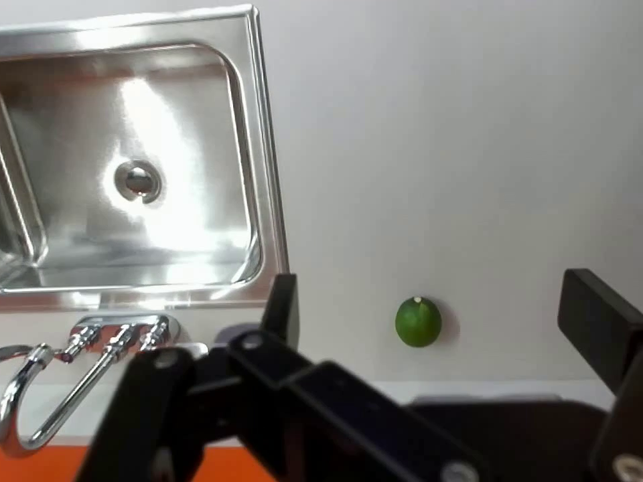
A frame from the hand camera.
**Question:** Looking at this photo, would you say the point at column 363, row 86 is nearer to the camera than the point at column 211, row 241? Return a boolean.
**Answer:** true

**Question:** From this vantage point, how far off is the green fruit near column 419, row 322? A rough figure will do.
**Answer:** 24 inches

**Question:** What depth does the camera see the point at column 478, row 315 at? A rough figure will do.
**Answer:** 25 inches

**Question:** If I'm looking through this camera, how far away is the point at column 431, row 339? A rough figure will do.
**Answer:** 24 inches

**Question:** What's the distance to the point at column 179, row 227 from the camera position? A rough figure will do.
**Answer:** 30 inches

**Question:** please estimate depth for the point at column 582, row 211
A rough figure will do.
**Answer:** 22 inches

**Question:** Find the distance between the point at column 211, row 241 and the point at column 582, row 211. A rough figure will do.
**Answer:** 20 inches

